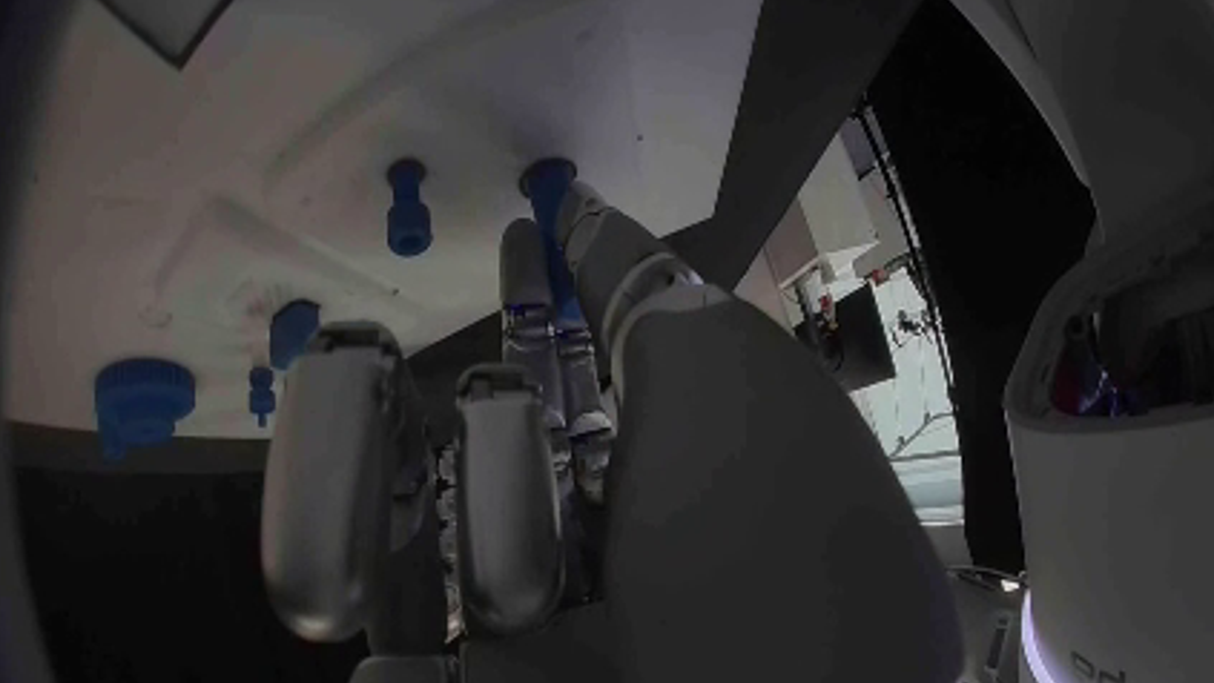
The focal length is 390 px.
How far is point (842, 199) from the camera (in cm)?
165.4
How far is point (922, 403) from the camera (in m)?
3.343
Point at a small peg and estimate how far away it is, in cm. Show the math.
Pixel: (411, 202)
Edges: (407, 158), (411, 256)
Apparent size = √((411 − 407)² + (256 − 158)²) = 98 px
Real size ≈ 2.5 cm
Distance from the camera = focal length × real size / apparent size = 390 × 2.5 / 98 = 9.9 cm
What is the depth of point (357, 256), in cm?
12.0
